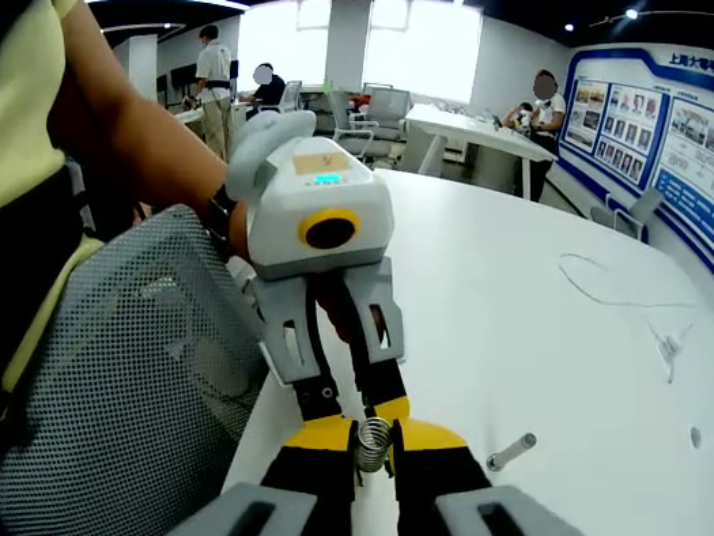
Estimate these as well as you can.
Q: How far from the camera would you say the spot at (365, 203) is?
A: It's about 4.8 inches away.
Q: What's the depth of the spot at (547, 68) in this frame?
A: Somewhere near 109.7 inches.
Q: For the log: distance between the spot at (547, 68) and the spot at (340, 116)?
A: Straight line: 134.8 inches.
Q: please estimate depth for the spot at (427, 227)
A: 19.0 inches, roughly.
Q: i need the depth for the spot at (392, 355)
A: It's about 6.0 inches away.
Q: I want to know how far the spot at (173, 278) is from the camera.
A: 7.4 inches from the camera.
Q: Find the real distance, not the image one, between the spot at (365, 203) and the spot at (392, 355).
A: They're about 3.3 inches apart.
